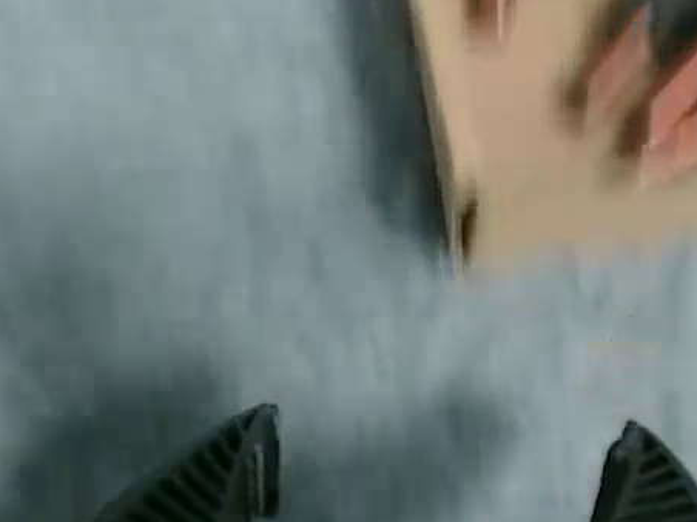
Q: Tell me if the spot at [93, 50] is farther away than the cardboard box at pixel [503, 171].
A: Yes.
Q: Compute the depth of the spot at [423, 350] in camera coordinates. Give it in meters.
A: The depth is 0.159 metres.
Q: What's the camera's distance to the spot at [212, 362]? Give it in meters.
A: About 0.163 metres from the camera.
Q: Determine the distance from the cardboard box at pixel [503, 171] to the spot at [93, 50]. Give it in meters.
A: Somewhere around 0.128 metres.
